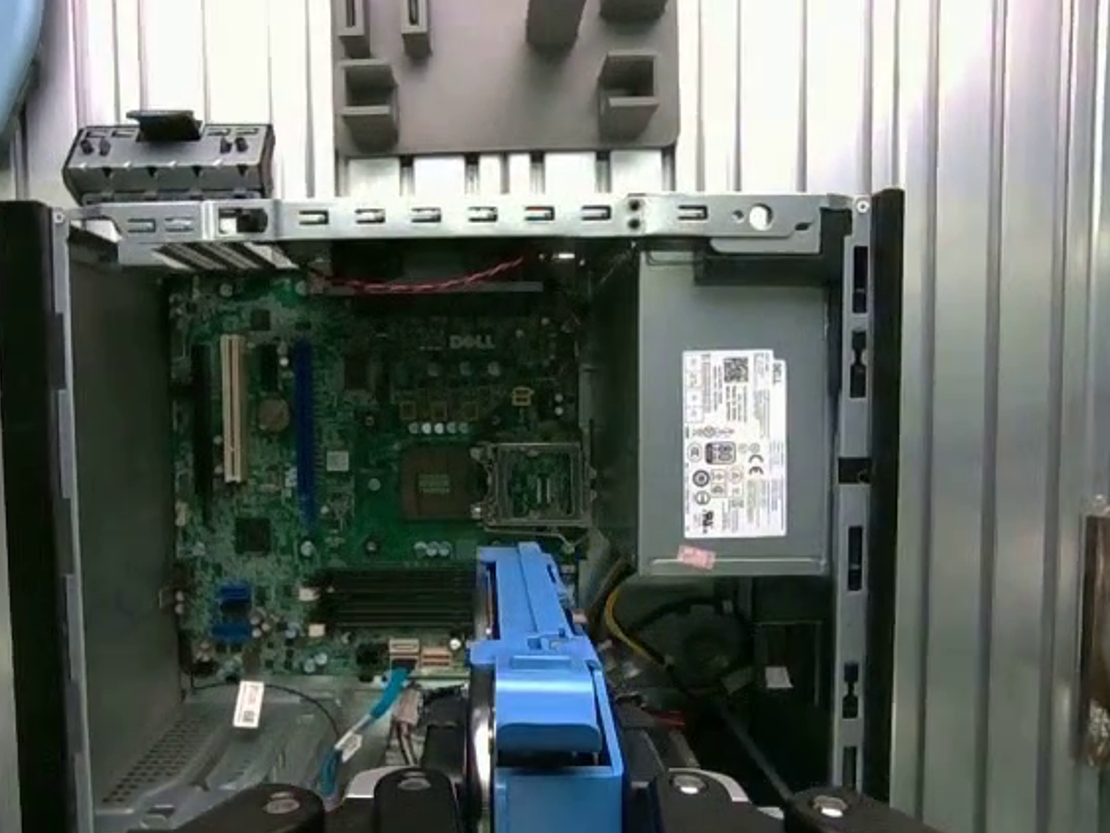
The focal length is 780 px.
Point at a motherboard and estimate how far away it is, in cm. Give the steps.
Location: (365, 473)
Opposite edges: (176, 481), (587, 463)
Size in pixels = sqrt((587 - 176)^2 + (481 - 463)^2) = 411 px
Real size ≈ 24.5 cm
Distance from the camera = focal length * real size / size in pixels = 780 * 24.5 / 411 = 46.5 cm
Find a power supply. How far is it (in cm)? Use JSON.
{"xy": [739, 438], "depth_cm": 32.0}
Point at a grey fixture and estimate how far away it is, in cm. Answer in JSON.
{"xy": [502, 62], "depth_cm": 46.1}
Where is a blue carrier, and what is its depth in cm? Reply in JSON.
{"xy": [540, 731], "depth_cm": 12.3}
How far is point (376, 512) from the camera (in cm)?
46.6
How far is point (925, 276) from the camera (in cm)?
47.1
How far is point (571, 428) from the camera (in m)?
0.46
